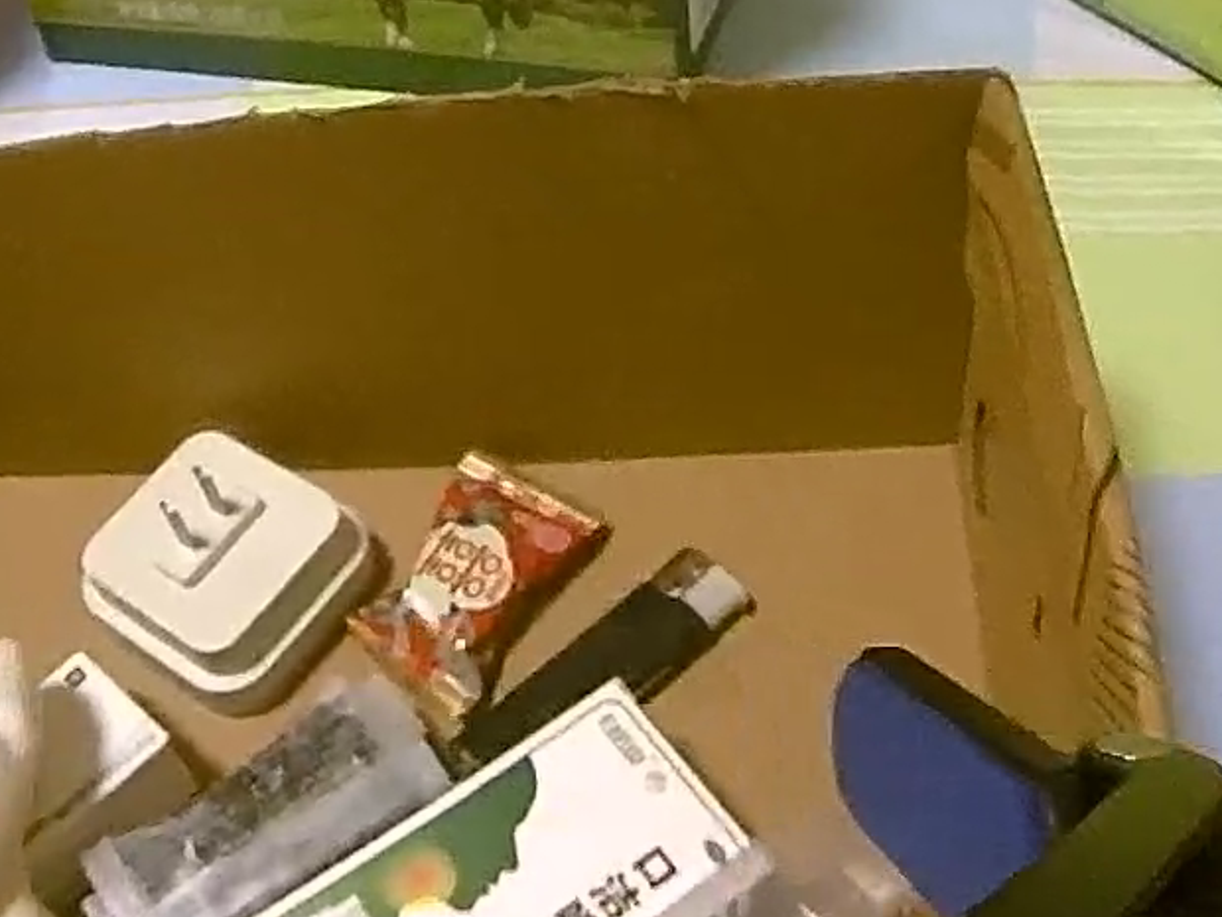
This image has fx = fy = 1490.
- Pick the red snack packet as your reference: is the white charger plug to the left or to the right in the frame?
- Left
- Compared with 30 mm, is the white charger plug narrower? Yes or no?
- No
